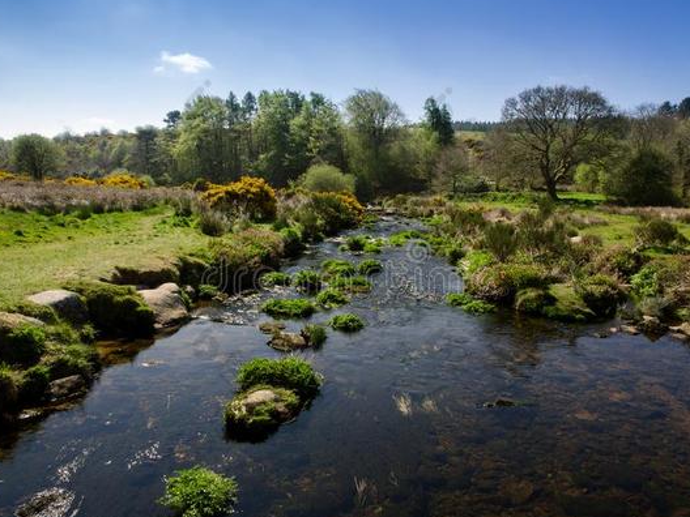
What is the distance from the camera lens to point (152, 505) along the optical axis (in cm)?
835

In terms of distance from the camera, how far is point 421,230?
41.2 m

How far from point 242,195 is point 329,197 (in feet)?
32.2

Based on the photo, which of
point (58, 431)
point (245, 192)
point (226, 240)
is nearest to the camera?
point (58, 431)

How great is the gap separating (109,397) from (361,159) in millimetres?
66007

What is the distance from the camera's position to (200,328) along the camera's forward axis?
56.2 feet

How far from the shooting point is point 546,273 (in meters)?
21.5

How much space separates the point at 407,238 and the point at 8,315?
89.2ft

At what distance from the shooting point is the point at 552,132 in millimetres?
56361

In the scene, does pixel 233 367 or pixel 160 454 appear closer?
pixel 160 454

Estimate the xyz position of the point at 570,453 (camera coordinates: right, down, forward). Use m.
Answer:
(4.63, 4.01, 9.79)

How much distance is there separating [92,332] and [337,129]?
67.9 meters

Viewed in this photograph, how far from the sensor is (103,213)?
110ft

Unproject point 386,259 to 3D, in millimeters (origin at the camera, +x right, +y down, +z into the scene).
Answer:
(2486, 35, 29017)

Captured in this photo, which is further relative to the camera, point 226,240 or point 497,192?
point 497,192

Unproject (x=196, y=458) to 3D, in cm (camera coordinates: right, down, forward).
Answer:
(-293, 396, 965)

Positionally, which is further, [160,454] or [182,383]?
[182,383]

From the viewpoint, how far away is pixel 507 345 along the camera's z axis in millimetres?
15772

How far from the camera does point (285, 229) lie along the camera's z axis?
32.7 meters

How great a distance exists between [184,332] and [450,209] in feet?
117

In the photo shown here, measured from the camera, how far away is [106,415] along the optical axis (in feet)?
36.8

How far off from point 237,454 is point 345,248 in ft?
74.5

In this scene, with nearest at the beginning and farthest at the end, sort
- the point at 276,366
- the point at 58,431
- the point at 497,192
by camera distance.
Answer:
the point at 58,431, the point at 276,366, the point at 497,192
